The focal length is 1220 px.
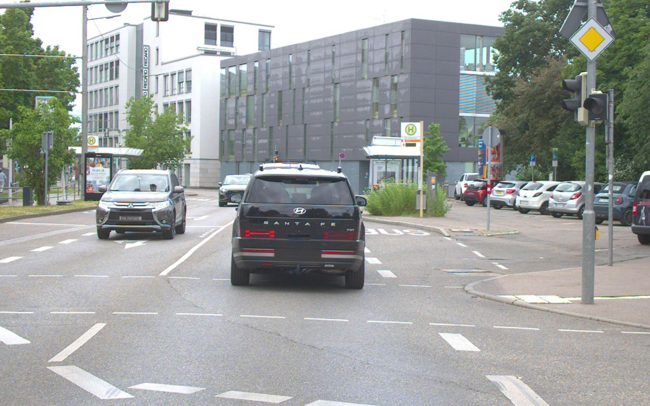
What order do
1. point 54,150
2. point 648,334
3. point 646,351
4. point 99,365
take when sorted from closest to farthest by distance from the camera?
point 99,365, point 646,351, point 648,334, point 54,150

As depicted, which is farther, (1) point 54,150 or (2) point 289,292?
(1) point 54,150

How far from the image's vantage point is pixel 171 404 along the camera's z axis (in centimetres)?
839

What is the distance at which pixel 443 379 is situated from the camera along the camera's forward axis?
31.9ft

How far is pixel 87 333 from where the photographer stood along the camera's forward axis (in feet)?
39.3

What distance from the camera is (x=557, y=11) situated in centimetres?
6617

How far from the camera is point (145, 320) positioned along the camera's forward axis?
13.0 meters

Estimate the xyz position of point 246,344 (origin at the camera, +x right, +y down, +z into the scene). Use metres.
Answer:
(-0.73, 1.31, 11.37)

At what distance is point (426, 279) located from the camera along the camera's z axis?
19.7m

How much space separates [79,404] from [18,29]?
66403mm

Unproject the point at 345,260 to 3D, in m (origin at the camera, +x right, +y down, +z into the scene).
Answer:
(0.27, 0.76, 16.15)

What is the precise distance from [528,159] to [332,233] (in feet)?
206

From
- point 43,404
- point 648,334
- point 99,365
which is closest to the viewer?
point 43,404

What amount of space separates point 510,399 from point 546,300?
7787 millimetres

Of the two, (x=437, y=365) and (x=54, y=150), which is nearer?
(x=437, y=365)

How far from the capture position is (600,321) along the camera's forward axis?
47.8ft

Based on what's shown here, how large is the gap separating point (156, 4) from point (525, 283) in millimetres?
15780

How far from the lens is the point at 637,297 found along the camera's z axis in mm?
16892

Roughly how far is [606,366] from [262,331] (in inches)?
135

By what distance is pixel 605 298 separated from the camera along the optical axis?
55.1 ft

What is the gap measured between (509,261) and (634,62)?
25.6 metres

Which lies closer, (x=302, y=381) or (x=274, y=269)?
(x=302, y=381)

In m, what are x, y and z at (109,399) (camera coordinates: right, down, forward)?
(-1.51, 1.36, 8.49)
